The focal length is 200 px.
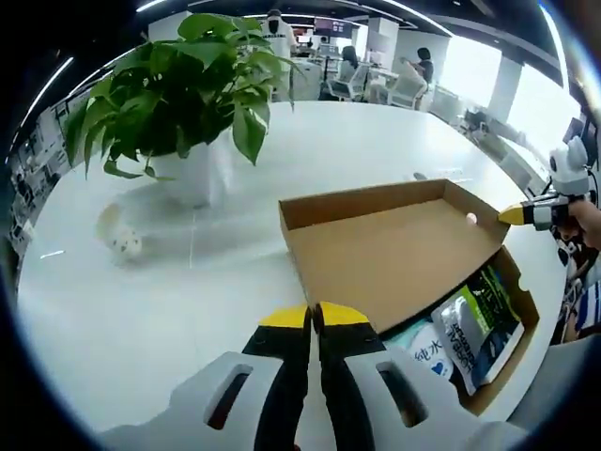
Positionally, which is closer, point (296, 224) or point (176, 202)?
point (296, 224)

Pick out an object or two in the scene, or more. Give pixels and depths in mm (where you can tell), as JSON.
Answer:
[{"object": "green-and-grey pouch", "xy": [476, 319]}, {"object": "potted plant", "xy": [178, 103], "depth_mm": 166}, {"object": "white wipes pack", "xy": [427, 350], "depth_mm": 132}, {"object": "brown cardboard shoe box", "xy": [515, 302]}]

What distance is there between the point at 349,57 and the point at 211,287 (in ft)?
9.94

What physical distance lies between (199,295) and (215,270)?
0.04 meters

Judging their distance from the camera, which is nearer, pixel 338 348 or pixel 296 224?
pixel 338 348

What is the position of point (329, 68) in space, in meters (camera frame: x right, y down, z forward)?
(0.340, -2.447, 2.587)

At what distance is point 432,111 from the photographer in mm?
2580

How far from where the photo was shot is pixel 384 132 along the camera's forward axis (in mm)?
591

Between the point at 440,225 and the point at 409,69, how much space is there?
311.9 centimetres

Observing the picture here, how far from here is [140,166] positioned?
41.0cm

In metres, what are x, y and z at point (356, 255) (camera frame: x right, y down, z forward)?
(0.049, 0.038, 0.196)

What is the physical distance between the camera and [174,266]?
242 mm

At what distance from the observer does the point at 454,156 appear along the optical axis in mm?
556

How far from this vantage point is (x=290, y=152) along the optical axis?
1.483ft

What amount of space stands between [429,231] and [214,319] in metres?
0.29

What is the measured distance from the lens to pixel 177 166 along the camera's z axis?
23.3cm

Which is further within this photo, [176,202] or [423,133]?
[423,133]

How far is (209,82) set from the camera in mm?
177
